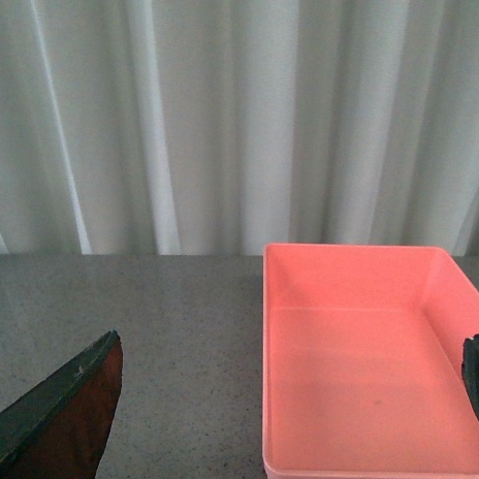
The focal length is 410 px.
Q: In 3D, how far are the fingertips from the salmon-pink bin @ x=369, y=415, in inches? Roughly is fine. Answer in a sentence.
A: The separation between the fingertips and the salmon-pink bin @ x=369, y=415 measures 15 inches.
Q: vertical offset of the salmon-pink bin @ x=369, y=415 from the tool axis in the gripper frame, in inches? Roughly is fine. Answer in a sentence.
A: In the gripper frame, the vertical correction needed to align with the salmon-pink bin @ x=369, y=415 is 12 inches down.
